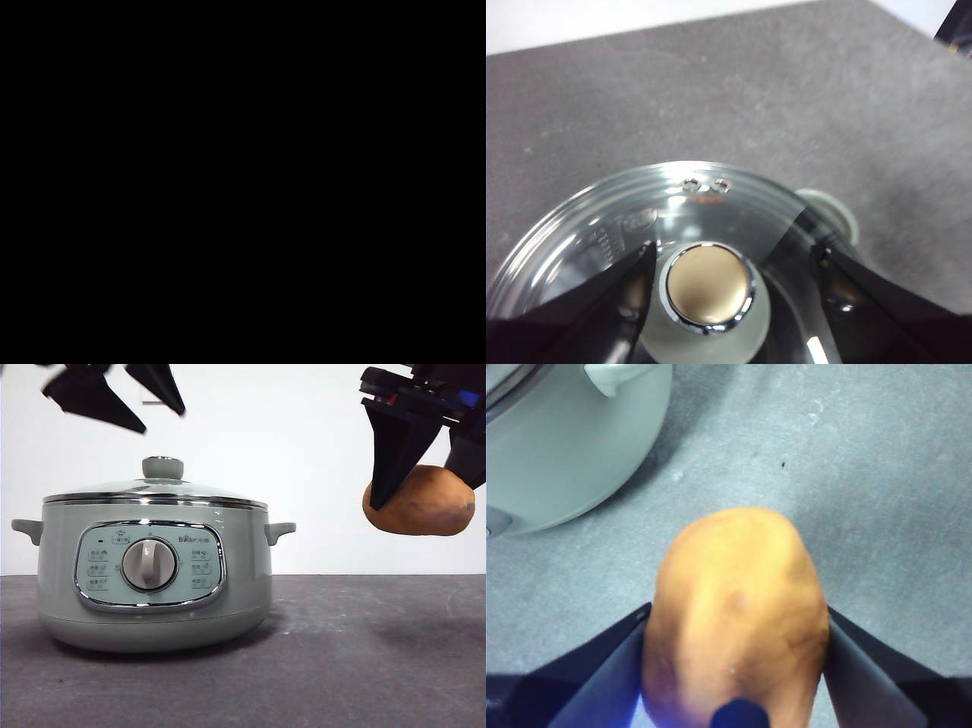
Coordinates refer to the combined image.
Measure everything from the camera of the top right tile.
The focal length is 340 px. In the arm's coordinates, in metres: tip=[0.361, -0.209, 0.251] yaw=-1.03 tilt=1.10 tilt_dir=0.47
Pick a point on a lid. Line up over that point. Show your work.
Lid: at (669, 228)
Where the gripper would land: (723, 296)
Error right in the image ≈ -0.037 m
Error up in the image ≈ 0.092 m
Image right, in the arm's axes = (cos(yaw), sin(yaw)) = (cos(-1.03), sin(-1.03)) = (0.515, -0.857)
Image up, in the arm's axes = (-sin(yaw), cos(yaw)) = (0.857, 0.515)
Move = error right * image right + error up * image up = -0.037 * (0.515, -0.857) + 0.092 * (0.857, 0.515) = (0.060, 0.079) m
New position = tip + move = (0.361, -0.209) + (0.060, 0.079) = (0.421, -0.130) m
Distance to move = sqrt(0.060^2 + 0.079^2) = 0.099 m
Already lined up (within 0.02 m)? 0.099 >= 0.02, so no
